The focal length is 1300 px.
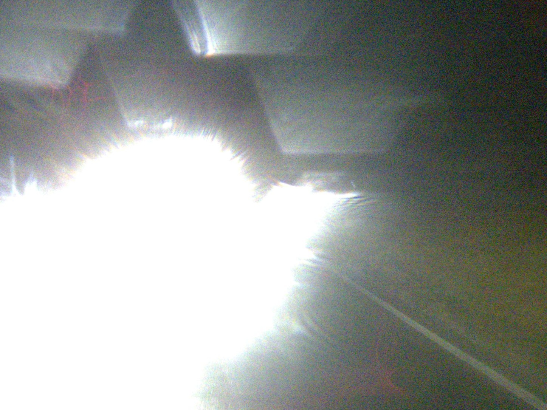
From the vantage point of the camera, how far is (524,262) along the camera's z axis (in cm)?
2084

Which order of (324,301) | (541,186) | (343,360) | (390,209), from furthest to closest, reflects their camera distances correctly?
(390,209), (541,186), (324,301), (343,360)

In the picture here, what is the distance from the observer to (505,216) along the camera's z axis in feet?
91.7

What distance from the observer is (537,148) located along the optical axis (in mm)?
31379

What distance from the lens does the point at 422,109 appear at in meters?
40.7

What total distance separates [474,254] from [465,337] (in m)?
10.4

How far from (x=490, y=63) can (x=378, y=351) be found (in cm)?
2062

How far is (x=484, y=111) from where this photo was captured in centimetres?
3540

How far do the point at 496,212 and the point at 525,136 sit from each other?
6.95m

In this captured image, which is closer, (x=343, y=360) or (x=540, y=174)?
(x=343, y=360)

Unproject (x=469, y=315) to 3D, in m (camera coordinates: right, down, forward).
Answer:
(2.47, 1.38, 16.28)

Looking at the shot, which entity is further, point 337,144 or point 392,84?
point 337,144

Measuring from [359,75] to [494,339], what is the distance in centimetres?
4792

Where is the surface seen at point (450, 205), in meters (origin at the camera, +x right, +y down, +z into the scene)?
(4.81, 0.00, 35.34)

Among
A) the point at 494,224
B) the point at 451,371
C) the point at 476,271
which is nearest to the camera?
the point at 451,371

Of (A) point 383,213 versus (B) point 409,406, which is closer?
(B) point 409,406

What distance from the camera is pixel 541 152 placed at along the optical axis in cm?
3096

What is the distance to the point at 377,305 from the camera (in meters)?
18.4

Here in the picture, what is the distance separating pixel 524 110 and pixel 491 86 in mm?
1760

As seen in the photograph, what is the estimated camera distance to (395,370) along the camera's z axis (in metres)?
11.5

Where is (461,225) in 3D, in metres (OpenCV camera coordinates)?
(4.53, 0.48, 31.26)

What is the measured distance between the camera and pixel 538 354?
12.0m

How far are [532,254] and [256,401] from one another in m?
12.1
